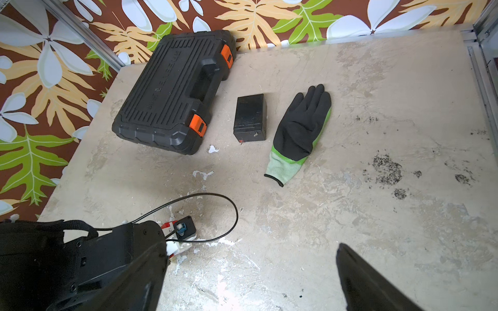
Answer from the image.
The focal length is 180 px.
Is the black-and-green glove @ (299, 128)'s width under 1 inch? nope
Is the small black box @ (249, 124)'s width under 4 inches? yep
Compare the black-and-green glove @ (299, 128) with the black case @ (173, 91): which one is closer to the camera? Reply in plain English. The nearer to the camera, of the black-and-green glove @ (299, 128) and the black case @ (173, 91), is the black-and-green glove.
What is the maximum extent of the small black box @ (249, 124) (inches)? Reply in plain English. In the real world, the longest dimension of the small black box @ (249, 124) is about 4.2 inches.
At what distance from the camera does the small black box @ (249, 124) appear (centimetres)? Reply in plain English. The depth of the small black box @ (249, 124) is 40.3 centimetres.
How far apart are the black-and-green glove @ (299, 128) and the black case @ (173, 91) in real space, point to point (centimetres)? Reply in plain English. The black-and-green glove @ (299, 128) and the black case @ (173, 91) sit about 34.8 centimetres from each other.
